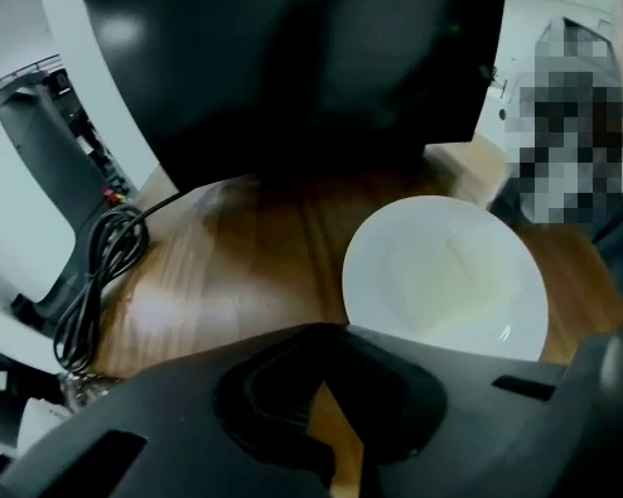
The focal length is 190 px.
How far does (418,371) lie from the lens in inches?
2.08

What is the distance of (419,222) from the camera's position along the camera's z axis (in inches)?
6.10

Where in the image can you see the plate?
(447, 279)

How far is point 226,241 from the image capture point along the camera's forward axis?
0.626 ft

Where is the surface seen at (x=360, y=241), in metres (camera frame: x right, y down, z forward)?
(0.040, -0.006, 0.154)

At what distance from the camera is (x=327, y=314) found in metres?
0.141

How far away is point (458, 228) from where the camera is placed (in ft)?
0.484

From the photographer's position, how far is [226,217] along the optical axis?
8.23 inches

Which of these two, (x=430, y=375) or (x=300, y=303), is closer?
(x=430, y=375)

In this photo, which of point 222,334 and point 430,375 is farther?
point 222,334

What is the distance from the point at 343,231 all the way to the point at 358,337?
0.110m

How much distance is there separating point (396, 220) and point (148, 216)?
1.093 ft

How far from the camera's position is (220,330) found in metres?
0.143

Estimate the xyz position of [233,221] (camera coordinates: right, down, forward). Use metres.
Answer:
(-0.087, -0.030, 0.204)

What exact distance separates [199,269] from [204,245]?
0.029 m

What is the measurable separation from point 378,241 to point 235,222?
0.151 meters

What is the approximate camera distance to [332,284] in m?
0.153
